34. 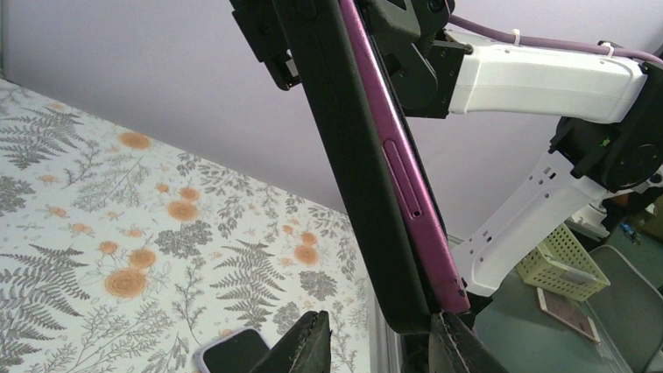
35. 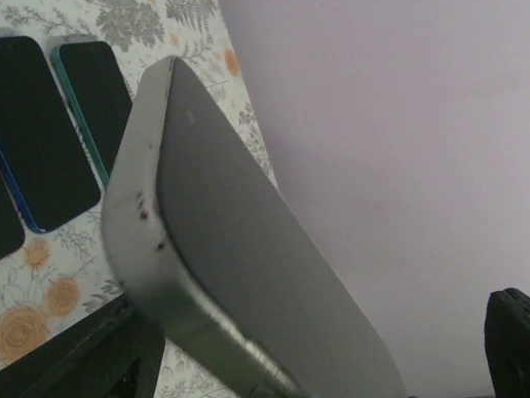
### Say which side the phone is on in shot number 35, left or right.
left

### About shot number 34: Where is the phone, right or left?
left

